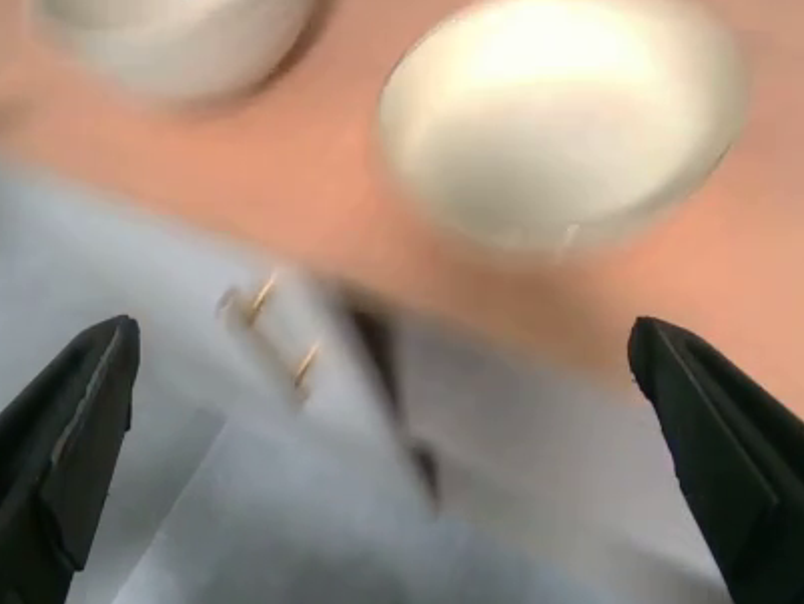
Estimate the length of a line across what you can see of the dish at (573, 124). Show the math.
Physical span ~ 15.1 cm
Endpoints: (377, 117), (738, 130)
Span in the image = sqrt((738 - 377)**2 + (130 - 117)**2) = 361 px
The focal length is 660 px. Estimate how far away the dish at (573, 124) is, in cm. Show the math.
Distance from the camera = focal length * physical span / span in the image = 660 * 15.1 / 361 = 27.6 cm
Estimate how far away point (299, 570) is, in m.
1.003
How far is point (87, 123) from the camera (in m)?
0.401
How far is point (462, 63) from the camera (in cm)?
31.8
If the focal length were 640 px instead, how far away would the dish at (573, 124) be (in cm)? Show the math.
Distance from the camera = focal length * physical span / span in the image = 640 * 15.1 / 361 = 26.8 cm
